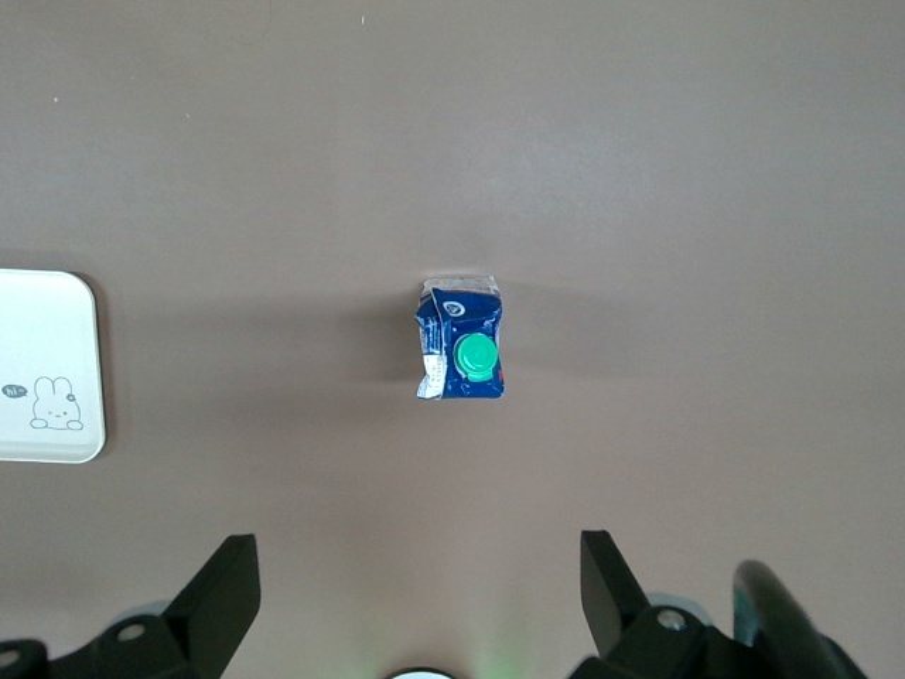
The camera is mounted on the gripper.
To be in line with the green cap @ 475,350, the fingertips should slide 0.028 m to the right.
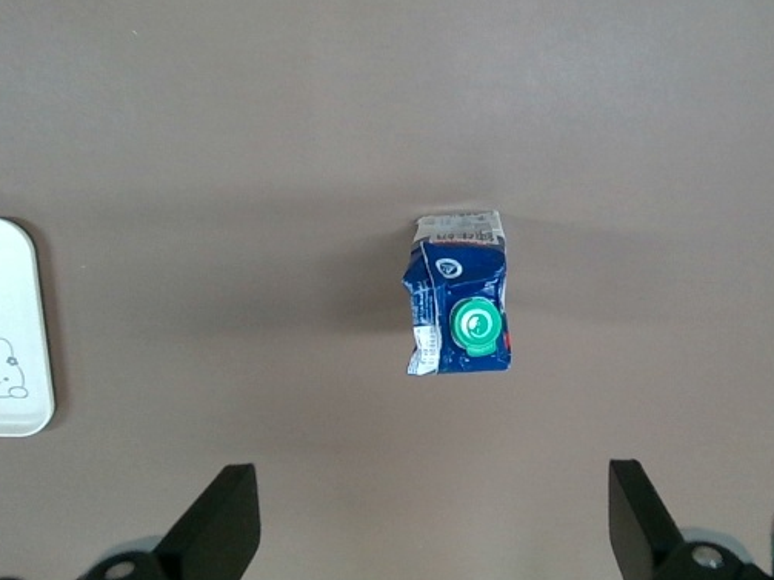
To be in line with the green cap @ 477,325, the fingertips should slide 0.016 m to the right.
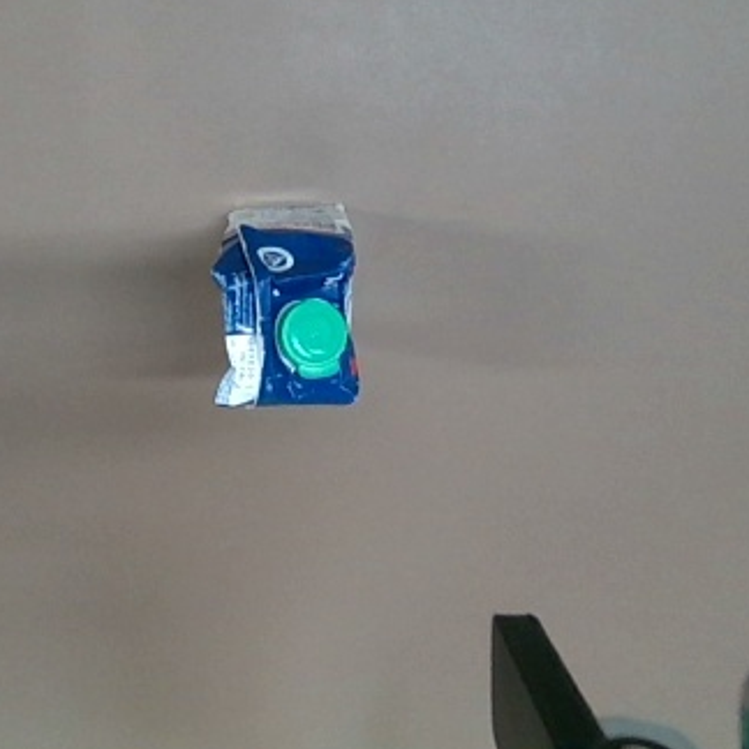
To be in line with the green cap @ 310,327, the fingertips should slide 0.023 m to the right.
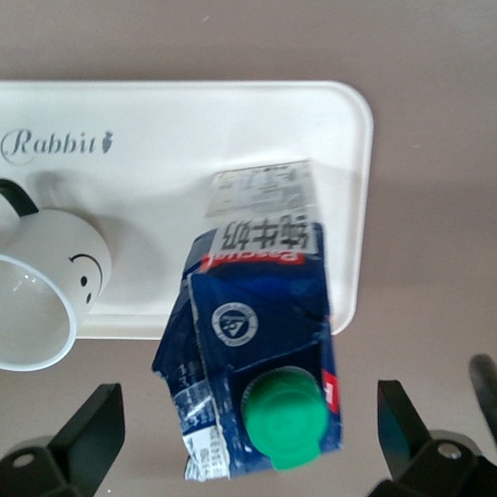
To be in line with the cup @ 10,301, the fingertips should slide 0.184 m to the left.
